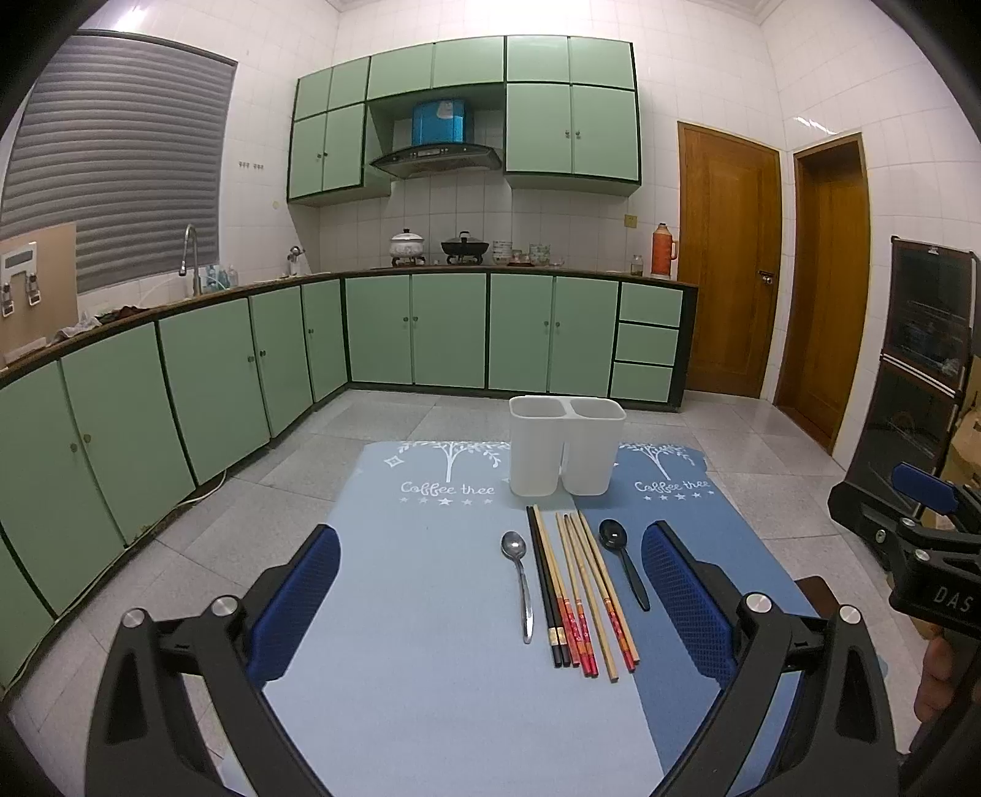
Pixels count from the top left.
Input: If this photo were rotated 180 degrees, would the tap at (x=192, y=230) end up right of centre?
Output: yes
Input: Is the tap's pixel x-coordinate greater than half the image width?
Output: no
